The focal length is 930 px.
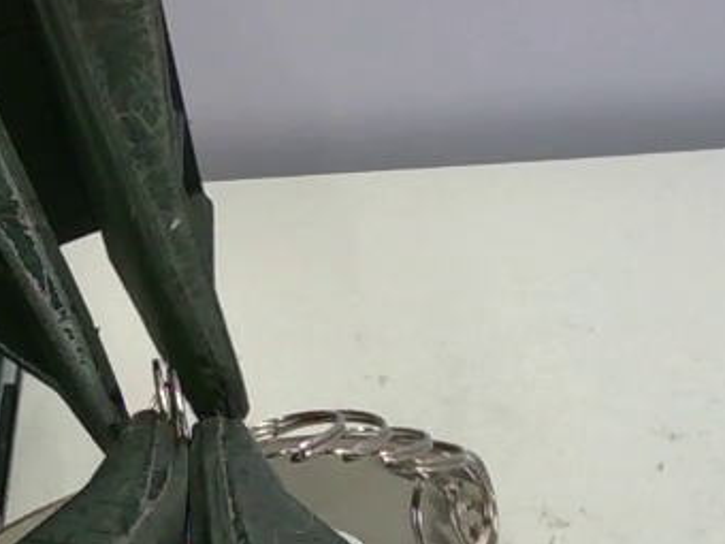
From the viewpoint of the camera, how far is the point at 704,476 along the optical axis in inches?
23.38

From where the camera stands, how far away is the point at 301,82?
78.4 cm

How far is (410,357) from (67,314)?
510 mm

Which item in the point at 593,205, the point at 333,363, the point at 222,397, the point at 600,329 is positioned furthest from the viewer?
the point at 593,205

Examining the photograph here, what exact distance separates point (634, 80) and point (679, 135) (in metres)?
0.083

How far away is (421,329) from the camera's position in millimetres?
667

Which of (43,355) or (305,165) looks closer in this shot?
(43,355)

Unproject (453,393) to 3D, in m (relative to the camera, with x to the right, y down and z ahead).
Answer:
(0.057, 0.080, 0.626)

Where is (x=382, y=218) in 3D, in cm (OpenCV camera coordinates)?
(1.3, -4.2, 75.7)

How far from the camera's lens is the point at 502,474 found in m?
0.580

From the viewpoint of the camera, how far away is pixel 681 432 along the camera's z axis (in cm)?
61.9

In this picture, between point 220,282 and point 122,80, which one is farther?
point 220,282

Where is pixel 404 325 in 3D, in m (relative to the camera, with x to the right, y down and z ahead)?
(0.027, 0.038, 0.670)

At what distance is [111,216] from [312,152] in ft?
2.252

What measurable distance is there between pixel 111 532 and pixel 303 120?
2.418ft

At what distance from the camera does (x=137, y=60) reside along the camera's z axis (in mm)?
157

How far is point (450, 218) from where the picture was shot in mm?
762

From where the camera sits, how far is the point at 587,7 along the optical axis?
0.783 m

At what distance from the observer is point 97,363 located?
0.147 meters

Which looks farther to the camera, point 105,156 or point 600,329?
point 600,329

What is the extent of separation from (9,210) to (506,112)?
72.8 centimetres

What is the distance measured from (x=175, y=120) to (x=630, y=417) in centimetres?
51.8

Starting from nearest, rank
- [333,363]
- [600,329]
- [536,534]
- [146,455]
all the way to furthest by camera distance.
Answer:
1. [146,455]
2. [536,534]
3. [333,363]
4. [600,329]
